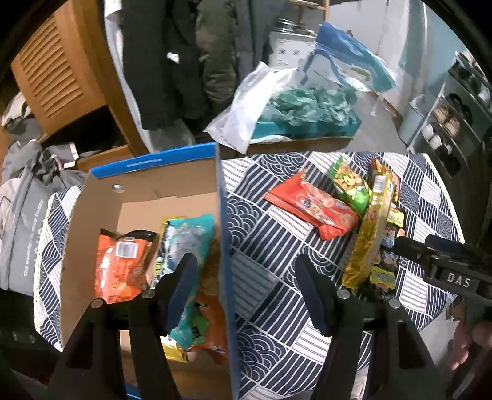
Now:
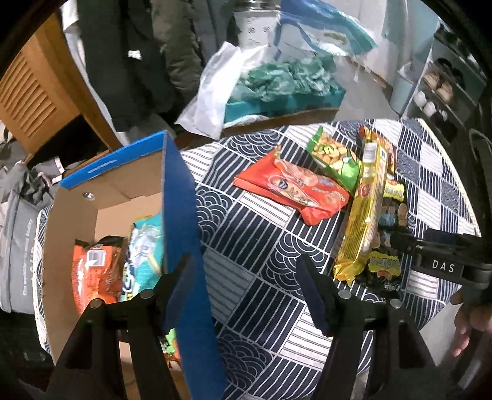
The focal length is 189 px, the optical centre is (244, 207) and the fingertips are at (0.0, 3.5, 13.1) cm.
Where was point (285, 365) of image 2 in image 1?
[295, 359]
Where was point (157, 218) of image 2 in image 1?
[202, 220]
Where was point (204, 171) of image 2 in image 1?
[236, 182]
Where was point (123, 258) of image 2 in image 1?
[153, 252]
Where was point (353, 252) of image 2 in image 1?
[358, 265]
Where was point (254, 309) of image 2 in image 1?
[274, 307]
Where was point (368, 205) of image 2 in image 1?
[374, 227]
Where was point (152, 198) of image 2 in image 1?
[184, 200]
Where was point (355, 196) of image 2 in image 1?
[363, 219]
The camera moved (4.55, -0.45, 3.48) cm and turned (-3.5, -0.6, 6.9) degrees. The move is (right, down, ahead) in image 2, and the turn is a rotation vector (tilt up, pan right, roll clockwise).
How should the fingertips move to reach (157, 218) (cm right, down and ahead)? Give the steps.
Match in image 1: (202, 220)
Lens distortion: too large to triangulate
Depth by eye ~ 18.5 cm
Right of the camera ~ -9.3 cm
Down from the camera ~ 1.2 cm
From the fingertips = (right, down, depth) - fingertips = (-9.3, 1.2, 18.5) - (0.0, 3.5, 13.1) = (-9.3, -2.3, 5.4) cm
Between the fingers? no
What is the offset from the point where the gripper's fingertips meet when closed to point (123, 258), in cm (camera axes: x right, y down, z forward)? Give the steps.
Match in image 1: (153, 252)
Lens distortion: too large to triangulate
Depth by eye ~ 21.2 cm
Right of the camera ~ -16.6 cm
Down from the camera ~ 6.9 cm
From the fingertips = (right, down, depth) - fingertips = (-16.6, 6.9, 21.2) - (0.0, 3.5, 13.1) = (-16.6, 3.4, 8.1) cm
Between the fingers? no
